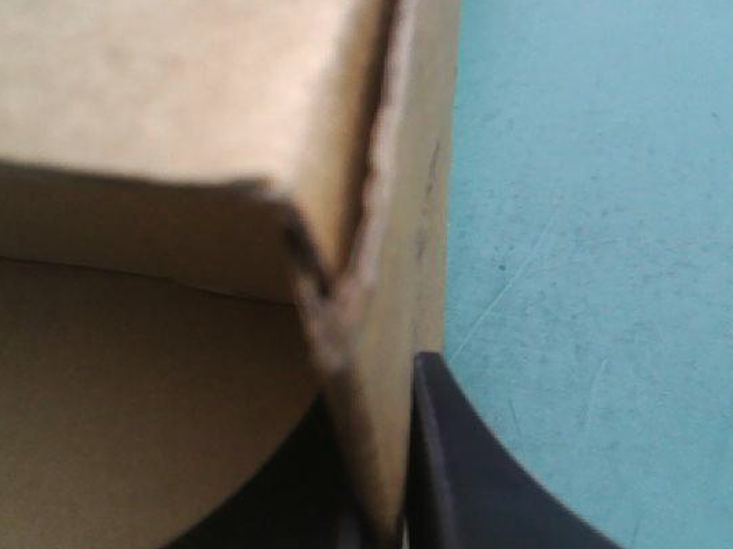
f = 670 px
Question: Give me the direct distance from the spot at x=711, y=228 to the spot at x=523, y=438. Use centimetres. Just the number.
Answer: 11.1

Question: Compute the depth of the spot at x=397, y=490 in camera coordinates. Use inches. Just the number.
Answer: 3.6

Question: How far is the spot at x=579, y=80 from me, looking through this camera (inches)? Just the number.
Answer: 11.5

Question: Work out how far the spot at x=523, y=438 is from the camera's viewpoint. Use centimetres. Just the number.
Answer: 22.5

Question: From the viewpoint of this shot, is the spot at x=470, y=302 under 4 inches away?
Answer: No.

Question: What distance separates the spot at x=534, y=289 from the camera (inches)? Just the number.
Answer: 9.8

